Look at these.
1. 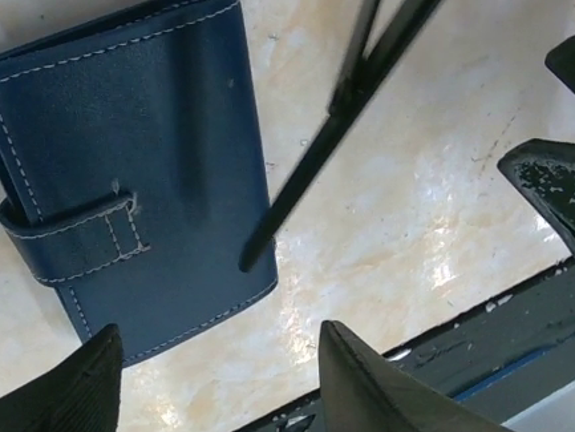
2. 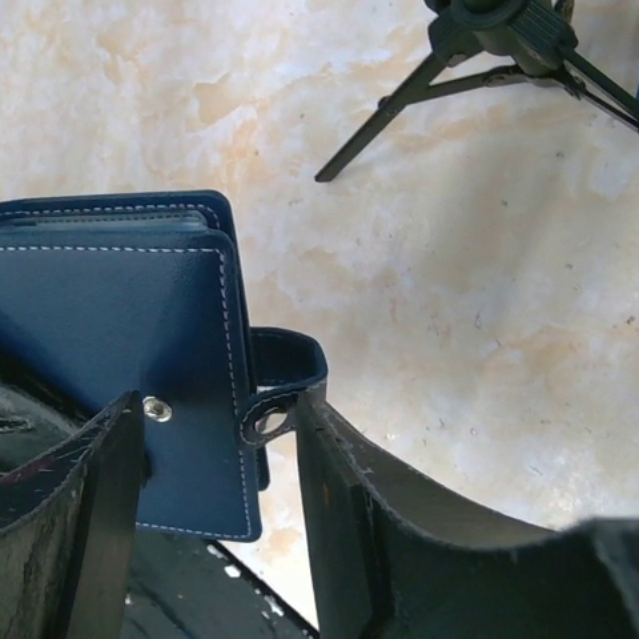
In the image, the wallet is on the left.
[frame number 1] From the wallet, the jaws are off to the right as seen in the photo.
